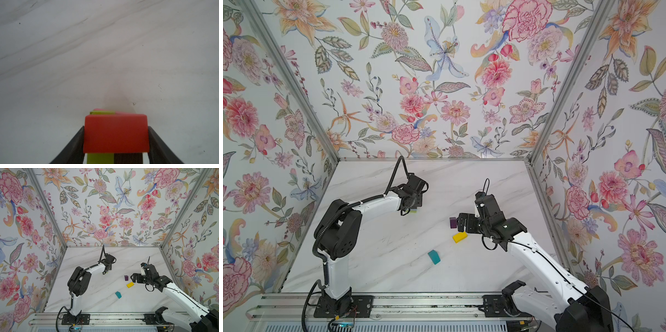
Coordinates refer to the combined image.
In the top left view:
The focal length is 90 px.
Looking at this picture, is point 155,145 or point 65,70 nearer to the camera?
point 155,145

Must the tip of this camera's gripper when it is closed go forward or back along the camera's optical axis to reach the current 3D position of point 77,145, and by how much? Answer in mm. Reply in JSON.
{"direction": "back", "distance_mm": 18}

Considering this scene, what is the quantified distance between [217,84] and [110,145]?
0.590ft

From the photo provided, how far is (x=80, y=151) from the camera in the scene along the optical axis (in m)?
0.085

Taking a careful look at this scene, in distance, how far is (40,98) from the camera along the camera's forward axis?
176 millimetres

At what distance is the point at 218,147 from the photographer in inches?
4.64

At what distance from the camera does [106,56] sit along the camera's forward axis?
169 mm

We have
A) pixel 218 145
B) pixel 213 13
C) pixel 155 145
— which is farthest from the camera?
pixel 213 13

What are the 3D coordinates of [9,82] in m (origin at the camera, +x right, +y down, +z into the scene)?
(-0.190, 0.001, 0.193)

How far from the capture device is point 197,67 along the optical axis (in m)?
0.138

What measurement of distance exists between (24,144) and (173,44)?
0.296 meters

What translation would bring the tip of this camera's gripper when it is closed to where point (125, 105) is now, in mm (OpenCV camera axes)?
(19, -13, 53)

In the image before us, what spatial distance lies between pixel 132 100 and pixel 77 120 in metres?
0.096

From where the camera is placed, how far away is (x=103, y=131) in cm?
9.0

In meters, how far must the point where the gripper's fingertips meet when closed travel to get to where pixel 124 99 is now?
0.063

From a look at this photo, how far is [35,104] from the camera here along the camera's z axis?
175 millimetres

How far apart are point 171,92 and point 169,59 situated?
0.169ft

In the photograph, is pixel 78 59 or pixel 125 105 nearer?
pixel 125 105

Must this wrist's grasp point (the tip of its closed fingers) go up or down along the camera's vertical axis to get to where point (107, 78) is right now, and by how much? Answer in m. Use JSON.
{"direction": "up", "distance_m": 0.054}

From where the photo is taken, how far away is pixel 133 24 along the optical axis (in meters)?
0.171

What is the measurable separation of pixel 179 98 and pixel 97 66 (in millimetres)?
144

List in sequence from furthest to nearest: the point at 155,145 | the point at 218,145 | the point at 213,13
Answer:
1. the point at 213,13
2. the point at 218,145
3. the point at 155,145

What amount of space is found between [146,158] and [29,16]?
1.120ft

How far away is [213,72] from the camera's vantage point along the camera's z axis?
0.438 ft

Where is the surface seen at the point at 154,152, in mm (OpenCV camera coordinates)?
(38, 55, 75)

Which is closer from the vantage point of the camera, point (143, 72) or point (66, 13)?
point (143, 72)

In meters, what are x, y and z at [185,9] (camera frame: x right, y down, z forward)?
(0.143, -0.128, 0.158)
